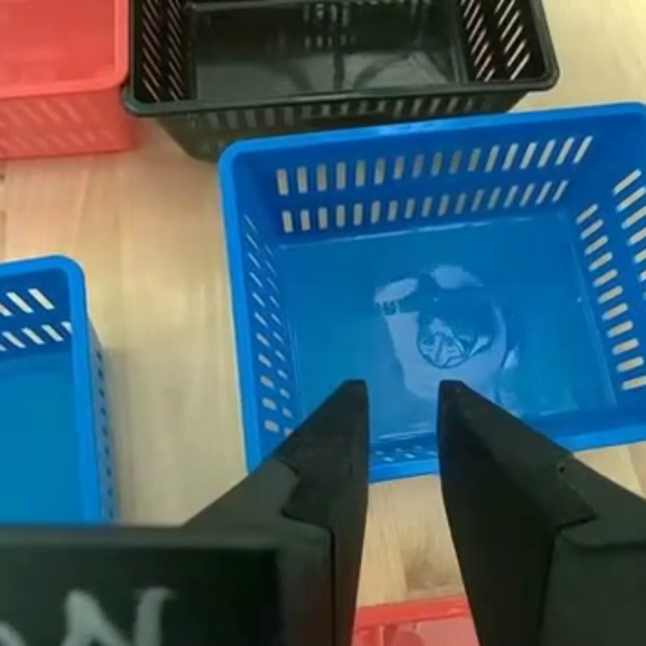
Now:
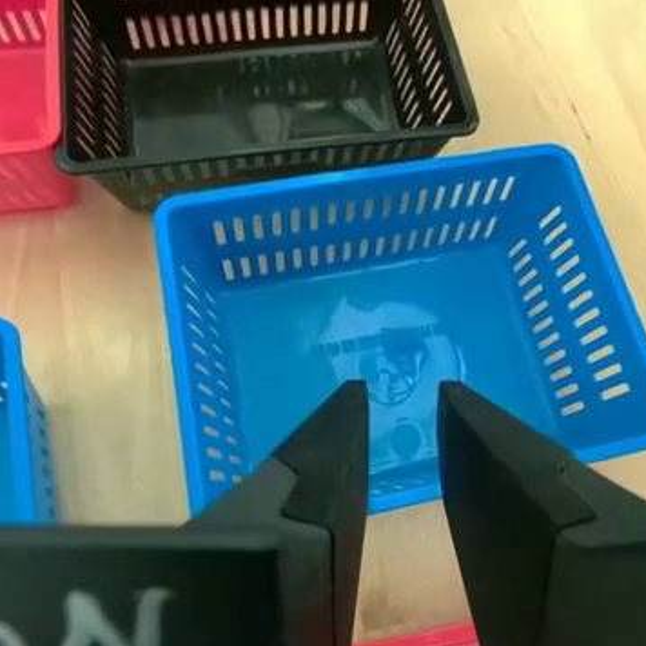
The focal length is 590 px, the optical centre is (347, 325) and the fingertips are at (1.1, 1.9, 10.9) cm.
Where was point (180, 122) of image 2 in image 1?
[243, 67]
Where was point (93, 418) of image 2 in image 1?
[151, 362]
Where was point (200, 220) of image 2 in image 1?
[264, 168]
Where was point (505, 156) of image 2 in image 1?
[583, 115]
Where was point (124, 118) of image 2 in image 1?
[187, 62]
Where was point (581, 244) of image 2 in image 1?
out of view
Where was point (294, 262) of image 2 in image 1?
[355, 217]
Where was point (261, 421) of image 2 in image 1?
[312, 376]
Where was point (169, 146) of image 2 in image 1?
[232, 91]
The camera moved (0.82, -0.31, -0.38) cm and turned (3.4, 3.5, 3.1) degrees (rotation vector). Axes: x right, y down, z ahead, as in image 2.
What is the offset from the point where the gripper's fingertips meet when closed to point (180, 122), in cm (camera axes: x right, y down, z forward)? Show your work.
In image 1: (243, 67)
Lens distortion: small
Corrected for the turn = (243, 67) rotated by (-3.4, -3.5, -3.1) degrees = (196, 111)
Disparity in x = 196 - 180 = 16 px
Pixels from centre = 196 - 347 = -151 px
Depth = (focal length × move right - pixels from centre × move ahead) / disparity = (590 × 0.82 - (-151) × (-0.38)) / 16 = (483.8 - 57.38) / 16 = 426.42 / 16 = 26.7 cm
Right of the camera = (x - centre x) × depth / focal length = (180 - 347) × 26.7 / 590 = -7.6 cm
Down from the camera = (y - centre y) × depth / focal length = (122 - 325) × 26.7 / 590 = -9.2 cm
From the fingertips = (right, down, depth) - fingertips = (-7.6, -9.2, 26.7) - (1.1, 1.9, 10.9) = (-8.7, -11.1, 15.8) cm
Would closing now pinch that exact spot? no
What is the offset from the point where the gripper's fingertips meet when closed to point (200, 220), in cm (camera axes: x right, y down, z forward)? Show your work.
In image 1: (264, 168)
Lens distortion: small
Corrected for the turn = (264, 168) rotated by (-3.4, -3.5, -3.1) degrees = (221, 209)
Disparity in x = 221 - 200 = 21 px
Pixels from centre = 221 - 347 = -126 px
Depth = (focal length × move right - pixels from centre × move ahead) / disparity = (590 × 0.82 - (-126) × (-0.38)) / 21 = (483.8 - 47.88) / 21 = 435.92 / 21 = 20.8 cm
Right of the camera = (x - centre x) × depth / focal length = (200 - 347) × 20.8 / 590 = -5.2 cm
Down from the camera = (y - centre y) × depth / focal length = (220 - 325) × 20.8 / 590 = -3.7 cm
From the fingertips = (right, down, depth) - fingertips = (-5.2, -3.7, 20.8) - (1.1, 1.9, 10.9) = (-6.3, -5.6, 9.9) cm
Would closing now pinch that exact spot? no
